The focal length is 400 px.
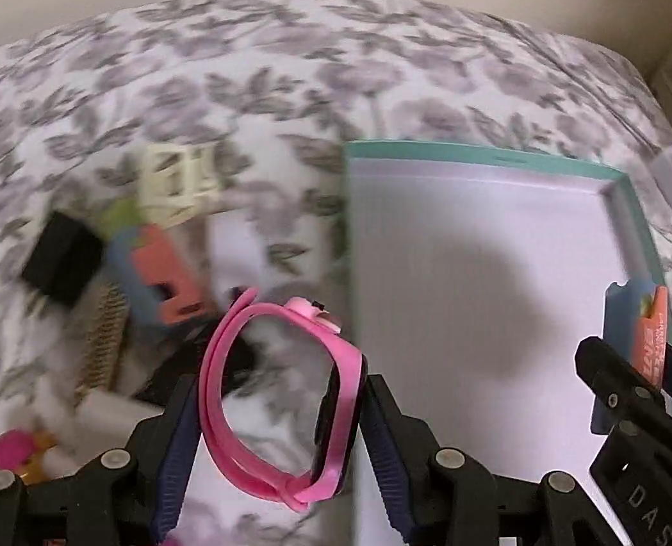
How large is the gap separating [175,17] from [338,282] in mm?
338

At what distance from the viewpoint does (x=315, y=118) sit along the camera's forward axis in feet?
0.89

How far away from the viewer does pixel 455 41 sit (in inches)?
12.87

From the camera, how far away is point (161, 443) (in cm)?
7.6

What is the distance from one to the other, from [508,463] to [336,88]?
0.925 feet

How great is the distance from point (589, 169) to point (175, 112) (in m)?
0.32

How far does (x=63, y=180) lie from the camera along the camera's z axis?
0.790 ft

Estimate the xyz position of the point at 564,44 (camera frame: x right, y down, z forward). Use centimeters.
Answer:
(28.8, -27.2, 35.8)

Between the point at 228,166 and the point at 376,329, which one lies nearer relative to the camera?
the point at 376,329

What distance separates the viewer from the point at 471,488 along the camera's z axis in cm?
6.6

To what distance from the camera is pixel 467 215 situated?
24.3 cm

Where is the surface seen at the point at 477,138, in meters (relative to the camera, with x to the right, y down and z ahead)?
(0.110, -0.102, 0.275)

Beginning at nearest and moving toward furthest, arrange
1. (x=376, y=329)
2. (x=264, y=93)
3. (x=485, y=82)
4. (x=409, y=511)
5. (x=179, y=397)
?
(x=409, y=511)
(x=179, y=397)
(x=376, y=329)
(x=264, y=93)
(x=485, y=82)

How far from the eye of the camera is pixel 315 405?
19.6 cm

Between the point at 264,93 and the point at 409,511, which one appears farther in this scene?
the point at 264,93

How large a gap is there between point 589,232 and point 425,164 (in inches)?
5.42

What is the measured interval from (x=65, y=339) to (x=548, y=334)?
0.30m

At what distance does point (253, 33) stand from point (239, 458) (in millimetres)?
351

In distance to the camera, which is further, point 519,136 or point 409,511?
point 519,136

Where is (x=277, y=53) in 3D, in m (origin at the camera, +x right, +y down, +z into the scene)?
(-0.045, -0.190, 0.300)

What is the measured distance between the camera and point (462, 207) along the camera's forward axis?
9.65 inches

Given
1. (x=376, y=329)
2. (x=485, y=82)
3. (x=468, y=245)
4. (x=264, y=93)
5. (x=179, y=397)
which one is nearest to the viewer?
(x=179, y=397)

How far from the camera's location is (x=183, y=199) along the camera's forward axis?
21.4cm
